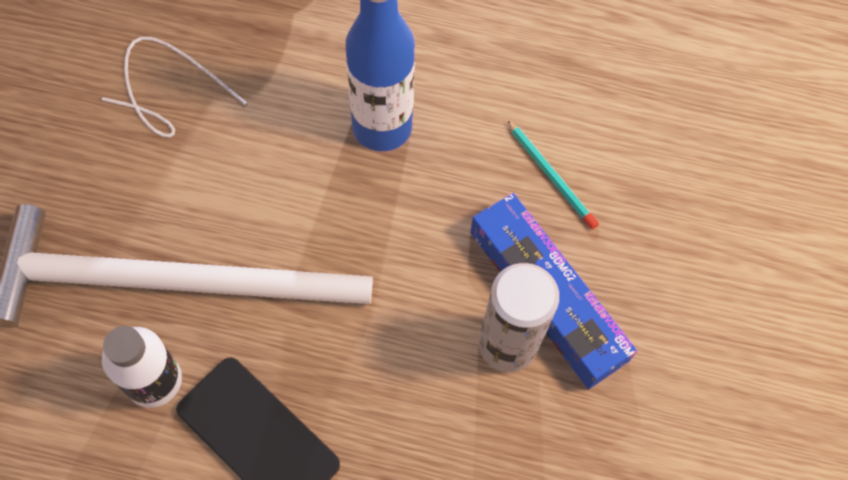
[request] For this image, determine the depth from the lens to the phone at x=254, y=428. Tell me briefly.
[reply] The depth at the phone at x=254, y=428 is 82.4 centimeters.
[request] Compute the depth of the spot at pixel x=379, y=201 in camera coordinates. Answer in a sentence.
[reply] The z-distance from the camera to the spot at pixel x=379, y=201 is 92.3 centimeters.
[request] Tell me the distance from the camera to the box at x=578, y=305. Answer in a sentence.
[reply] The camera is separated from the box at x=578, y=305 by 84.6 centimeters.
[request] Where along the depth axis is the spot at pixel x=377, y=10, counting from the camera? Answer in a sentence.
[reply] From where the picture was taken, the spot at pixel x=377, y=10 is about 76.4 centimeters away.
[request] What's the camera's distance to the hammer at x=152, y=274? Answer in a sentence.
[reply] The distance between the camera and the hammer at x=152, y=274 comes out to 86.0 centimeters.
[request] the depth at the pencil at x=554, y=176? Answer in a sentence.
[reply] In camera coordinates, the pencil at x=554, y=176 has a depth of 92.8 centimeters.
